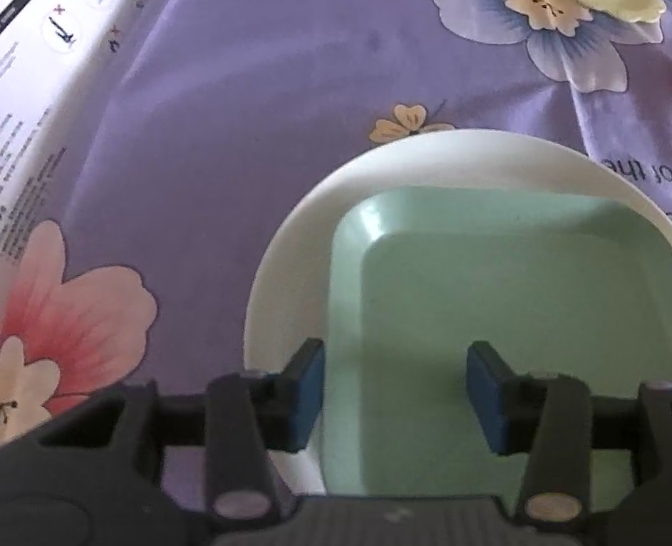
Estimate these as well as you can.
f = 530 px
Query: What's the depth of pixel (216, 375) in this frame? I need it in cm. Roughly is fine.
Result: 20 centimetres.
Query: What's the depth of pixel (546, 284) in this frame? I need it in cm. Roughly is fine.
Result: 18 centimetres.
Query: What's the depth of pixel (3, 39) in this frame? I need it in cm. Roughly is fine.
Result: 25 centimetres.
